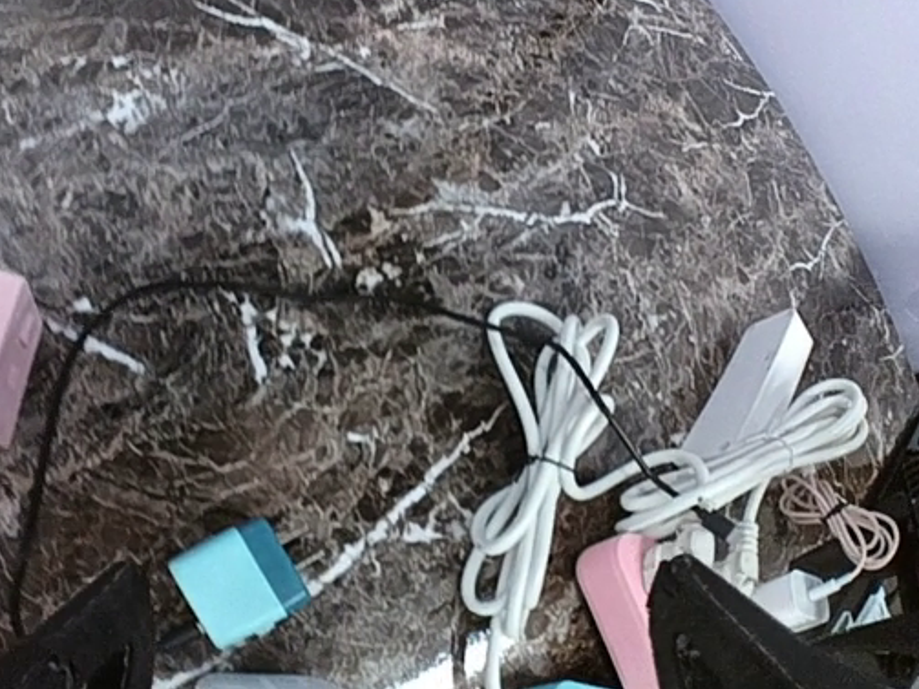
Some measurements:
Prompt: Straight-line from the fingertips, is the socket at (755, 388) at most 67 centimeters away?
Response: yes

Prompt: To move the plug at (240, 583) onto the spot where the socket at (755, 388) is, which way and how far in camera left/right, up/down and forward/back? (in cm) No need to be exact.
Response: right: 29; up: 5; forward: 14

